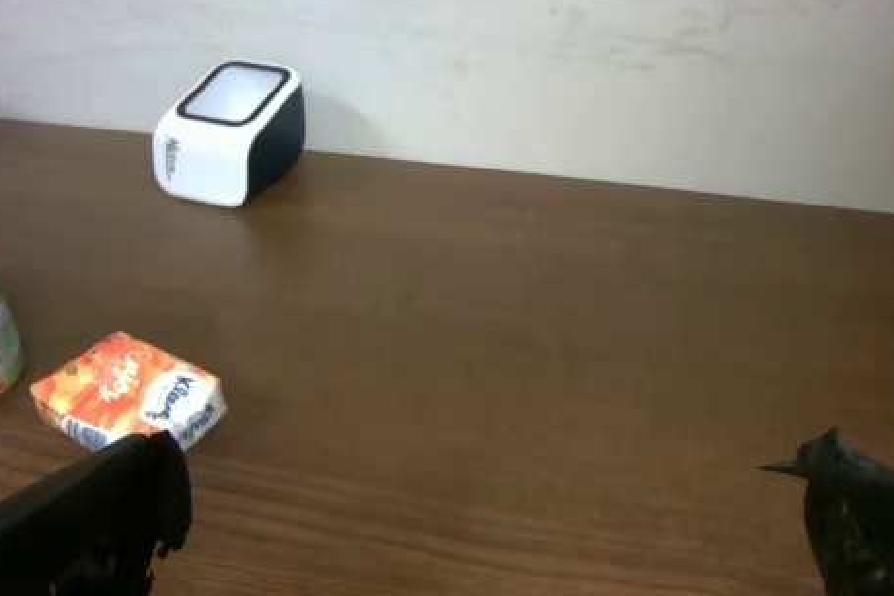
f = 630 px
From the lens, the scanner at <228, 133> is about 502 mm away.
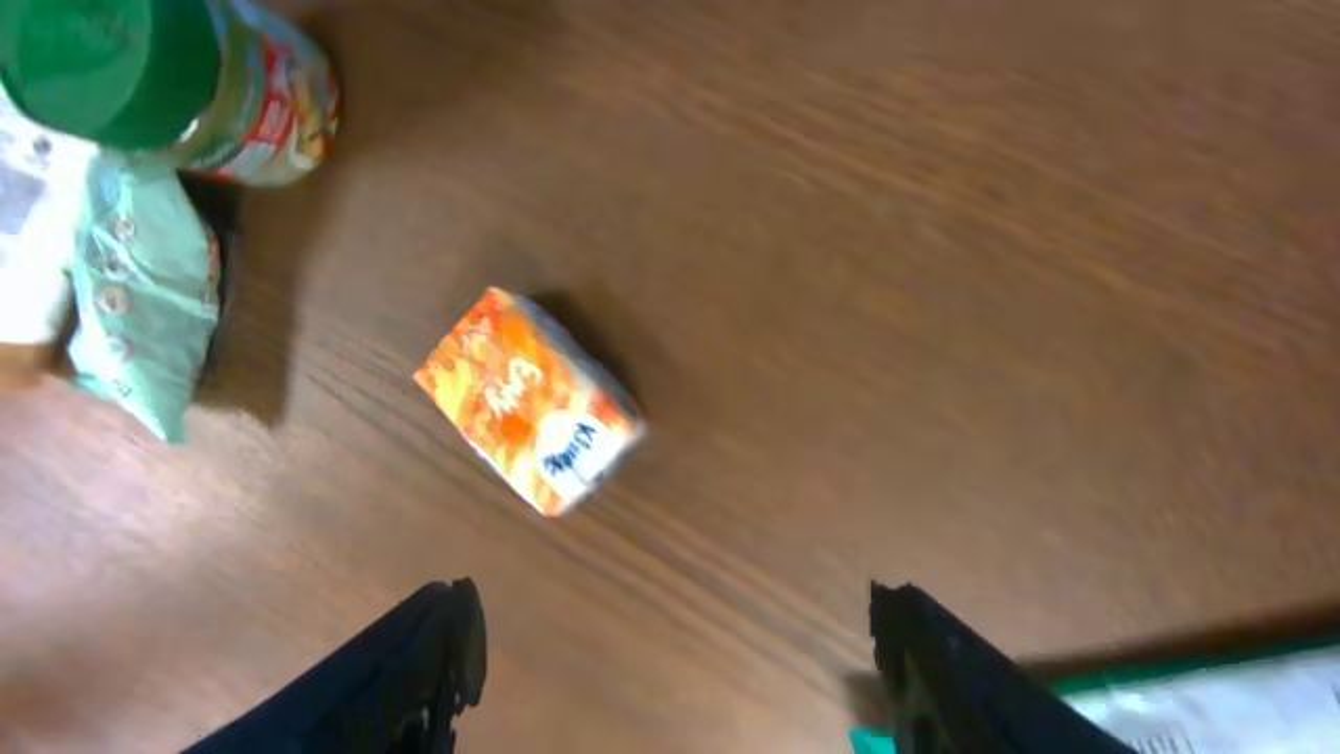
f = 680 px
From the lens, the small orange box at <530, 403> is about 242 mm away.
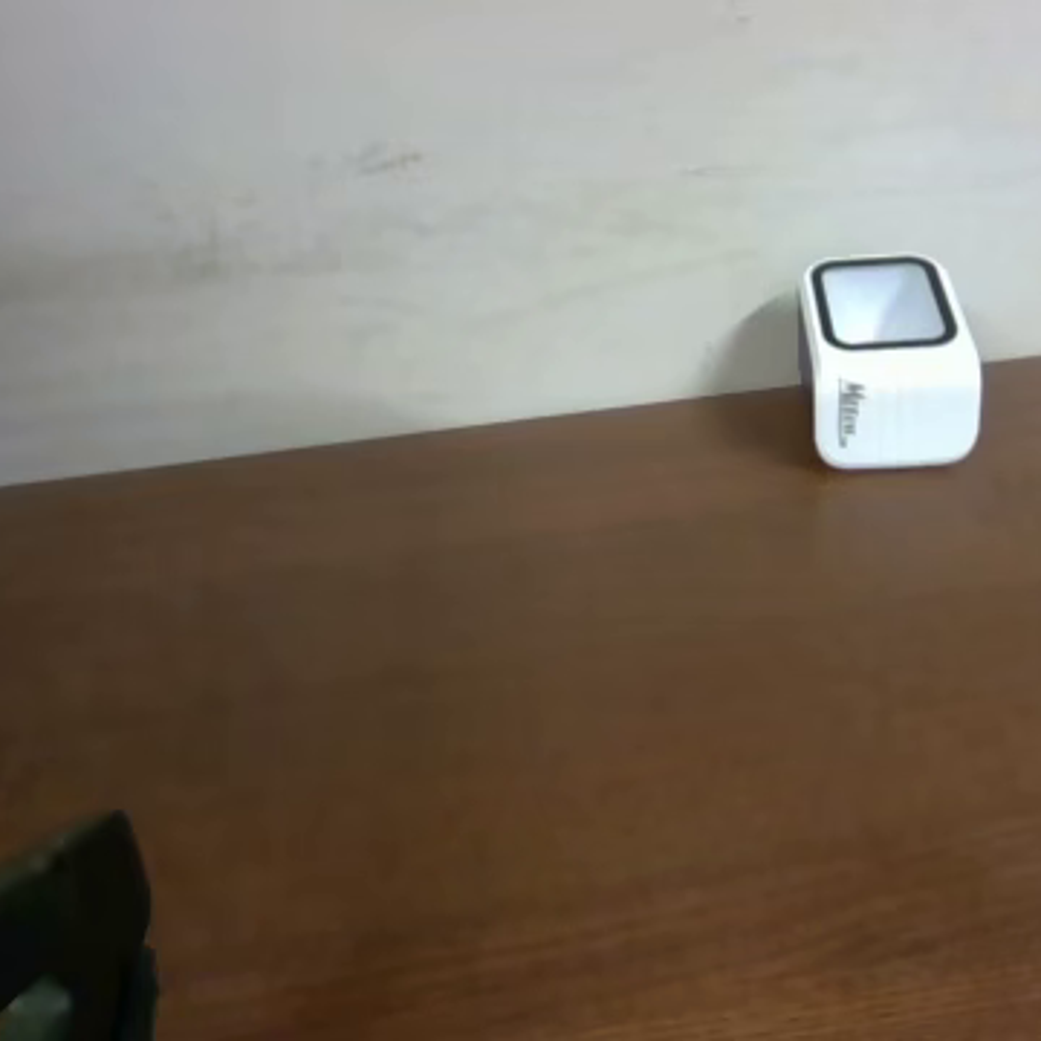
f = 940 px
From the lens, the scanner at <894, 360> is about 503 mm away.
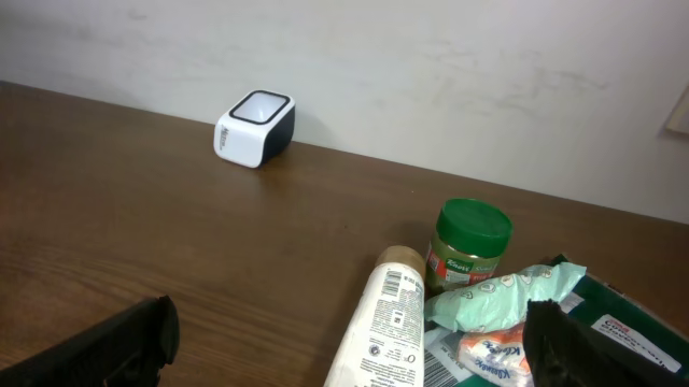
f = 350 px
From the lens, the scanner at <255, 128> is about 514 mm away.
